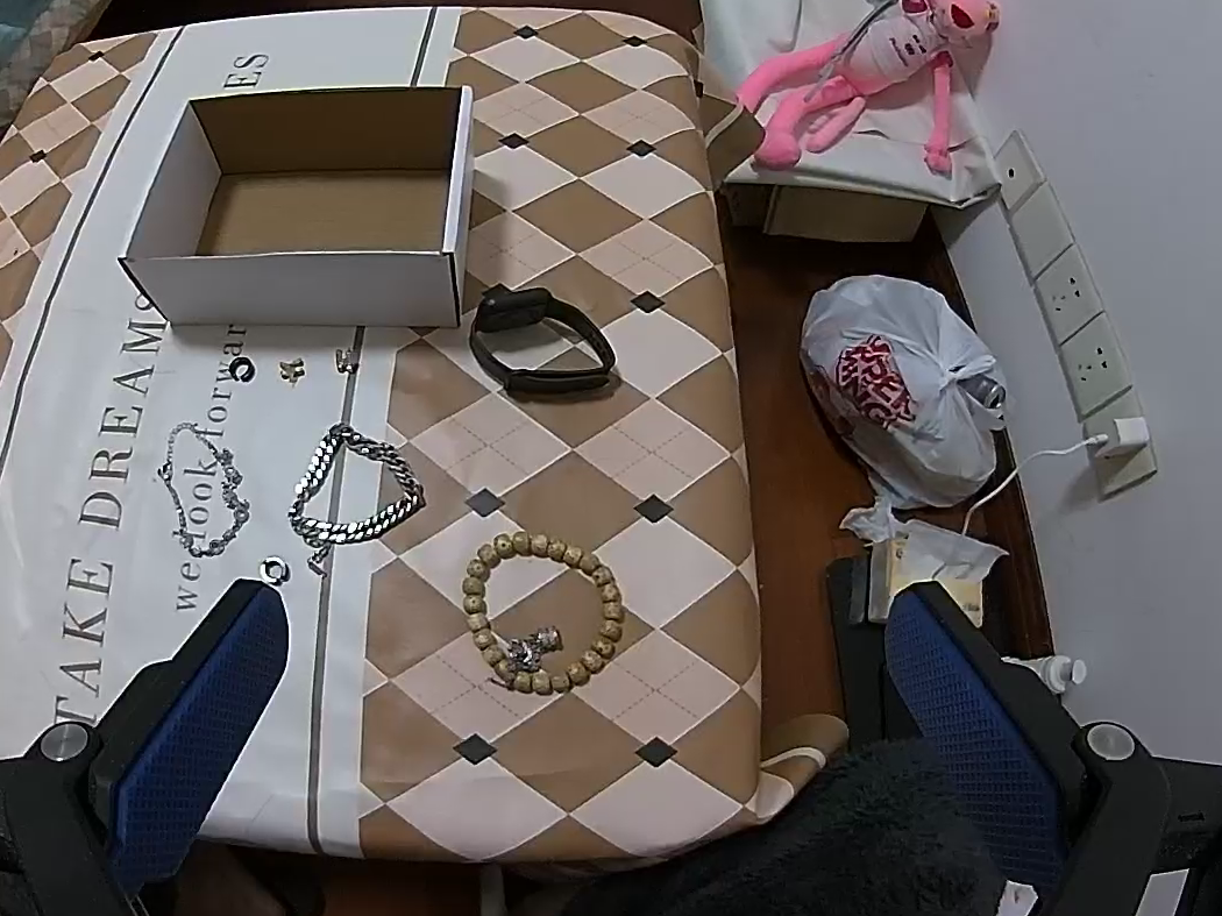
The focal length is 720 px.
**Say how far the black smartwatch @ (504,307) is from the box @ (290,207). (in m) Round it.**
About 0.17 m, straight-line.

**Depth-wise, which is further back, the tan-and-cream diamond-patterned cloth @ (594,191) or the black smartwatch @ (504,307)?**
I think the tan-and-cream diamond-patterned cloth.

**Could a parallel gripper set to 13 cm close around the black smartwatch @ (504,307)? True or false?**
true

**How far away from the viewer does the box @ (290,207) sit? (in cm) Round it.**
Somewhere near 42 cm.

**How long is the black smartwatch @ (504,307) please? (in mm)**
Around 77 mm long.

